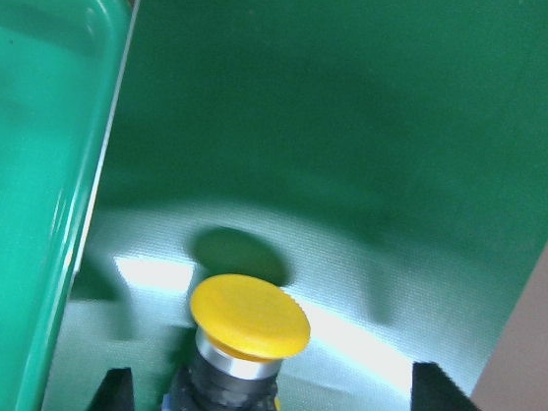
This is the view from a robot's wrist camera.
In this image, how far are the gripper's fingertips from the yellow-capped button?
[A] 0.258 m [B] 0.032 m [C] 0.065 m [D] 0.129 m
[B] 0.032 m
